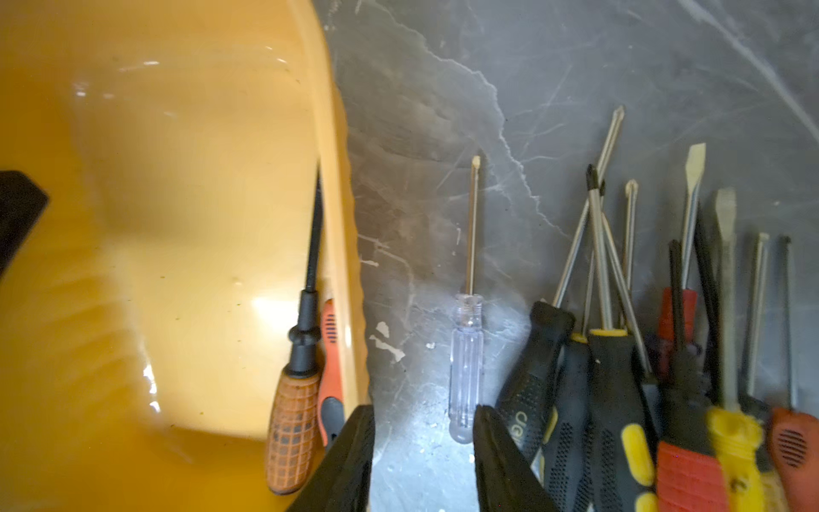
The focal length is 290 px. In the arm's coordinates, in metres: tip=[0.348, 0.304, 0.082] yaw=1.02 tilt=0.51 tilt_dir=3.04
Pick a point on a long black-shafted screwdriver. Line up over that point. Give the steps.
Long black-shafted screwdriver: at (524, 406)
Going straight down, the gripper lands at: (445, 350)
Error right in the image ≈ 0.040 m
Error up in the image ≈ -0.014 m
Image right, in the arm's axes = (cos(yaw), sin(yaw)) = (cos(1.02), sin(1.02)) = (0.523, 0.852)
Image up, in the arm's axes = (-sin(yaw), cos(yaw)) = (-0.852, 0.523)
Move = error right · image right + error up · image up = 0.040 · (0.523, 0.852) + (-0.014) · (-0.852, 0.523) = (0.033, 0.027) m
Target = tip + move = (0.348, 0.304) + (0.033, 0.027) = (0.381, 0.331) m
Length of the move = √(0.033² + 0.027²) = 0.043 m
Lined up to begin with (within 0.02 m)? 0.043 ≥ 0.02, so no
